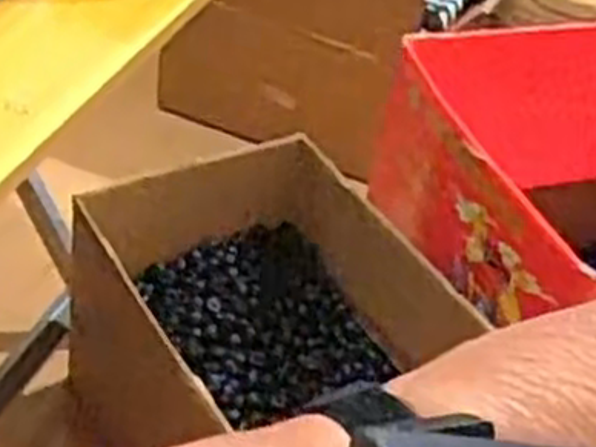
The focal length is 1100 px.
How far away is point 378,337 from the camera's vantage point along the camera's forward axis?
1076 millimetres

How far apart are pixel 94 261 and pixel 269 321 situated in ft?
0.589

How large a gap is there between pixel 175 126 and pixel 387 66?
1.012 ft

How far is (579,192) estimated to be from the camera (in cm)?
122.1

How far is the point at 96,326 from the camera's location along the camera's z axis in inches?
43.47

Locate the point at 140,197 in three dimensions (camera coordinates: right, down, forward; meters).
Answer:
(-0.152, -0.025, 1.058)

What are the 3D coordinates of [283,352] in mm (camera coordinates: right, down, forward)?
(-14, 123, 1057)

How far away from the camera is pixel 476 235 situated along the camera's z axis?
38.00 inches

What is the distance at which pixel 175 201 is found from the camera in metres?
1.066

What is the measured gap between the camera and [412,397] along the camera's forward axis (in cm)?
31.2

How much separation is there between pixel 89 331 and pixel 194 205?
0.558 feet

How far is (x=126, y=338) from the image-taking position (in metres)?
1.115

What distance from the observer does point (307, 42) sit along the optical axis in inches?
53.86

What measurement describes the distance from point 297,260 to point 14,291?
31.1 cm

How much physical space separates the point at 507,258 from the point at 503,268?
12 mm

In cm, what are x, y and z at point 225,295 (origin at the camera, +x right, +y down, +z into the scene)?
(-7.1, 6.9, 106.5)

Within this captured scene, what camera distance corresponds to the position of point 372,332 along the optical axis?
3.543ft
